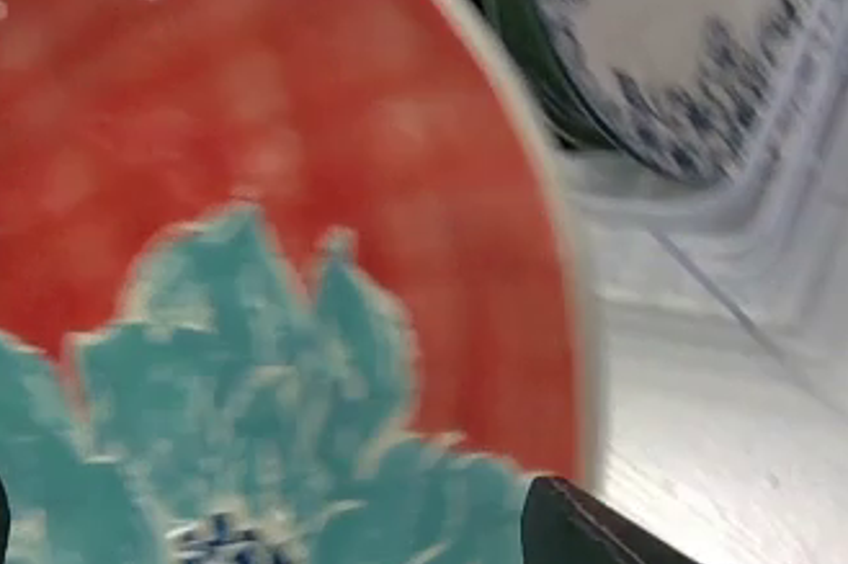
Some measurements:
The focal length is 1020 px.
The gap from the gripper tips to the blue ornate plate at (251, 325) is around 7 centimetres.
